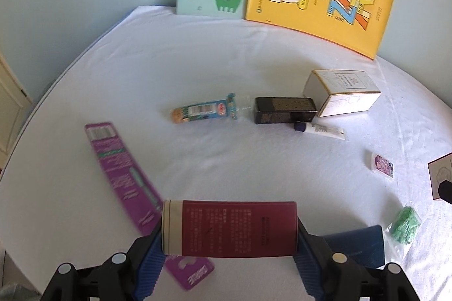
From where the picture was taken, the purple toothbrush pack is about 20.0 centimetres away.
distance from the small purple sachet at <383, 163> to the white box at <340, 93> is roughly 11.3 centimetres
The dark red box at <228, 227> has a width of 2.8 centimetres.
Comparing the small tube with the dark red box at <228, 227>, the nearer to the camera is the dark red box.
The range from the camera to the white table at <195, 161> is 22.0 centimetres.
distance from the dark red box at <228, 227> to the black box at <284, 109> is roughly 17.4 centimetres
